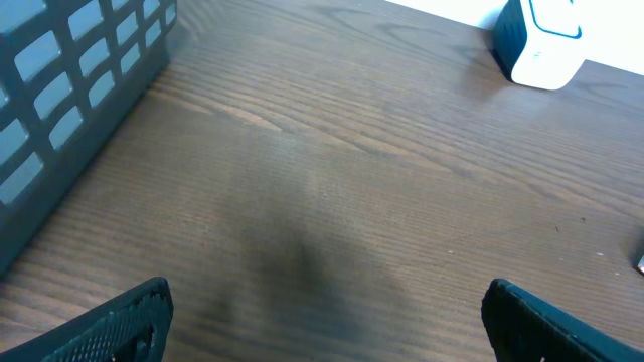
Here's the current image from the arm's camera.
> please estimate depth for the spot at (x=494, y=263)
roughly 24.8 centimetres
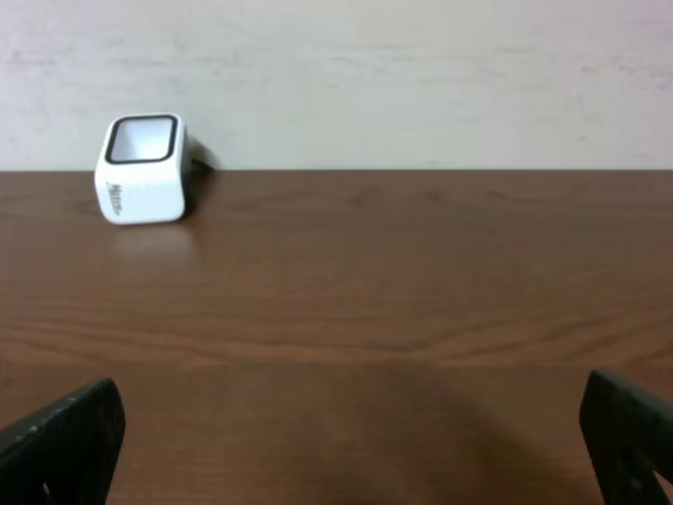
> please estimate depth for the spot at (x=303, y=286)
roughly 41.2 centimetres
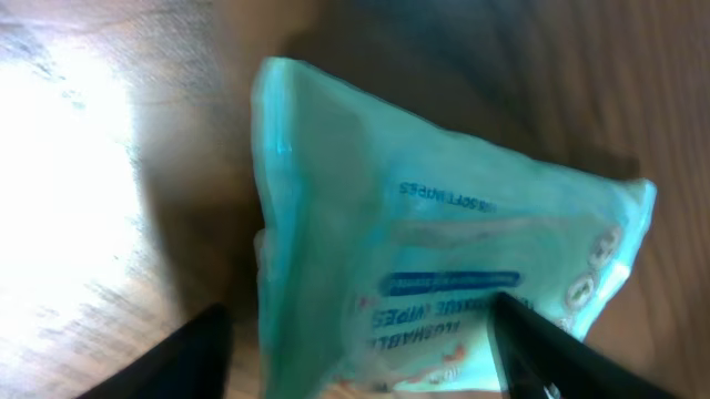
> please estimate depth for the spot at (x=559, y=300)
roughly 10.5 centimetres
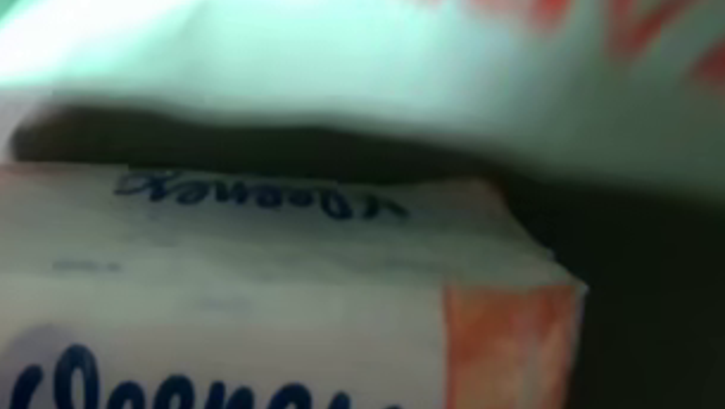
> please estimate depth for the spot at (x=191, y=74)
roughly 4.9 centimetres
